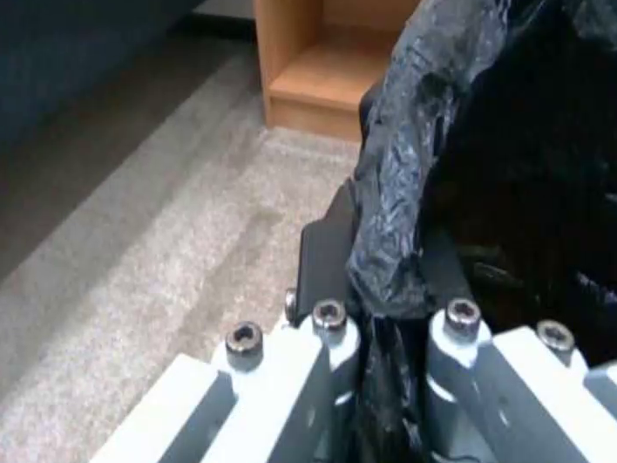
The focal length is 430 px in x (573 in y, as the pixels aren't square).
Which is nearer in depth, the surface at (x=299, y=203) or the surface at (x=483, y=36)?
Between the surface at (x=299, y=203) and the surface at (x=483, y=36), the lens is nearest to the surface at (x=483, y=36).

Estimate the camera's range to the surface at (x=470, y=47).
In this image, the depth of the surface at (x=470, y=47) is roughly 10.5 cm.

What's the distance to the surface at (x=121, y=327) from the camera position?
The image puts the surface at (x=121, y=327) at a depth of 59.4 cm.

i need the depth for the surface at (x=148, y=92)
As far as I can tell, the surface at (x=148, y=92) is 102.3 cm from the camera.

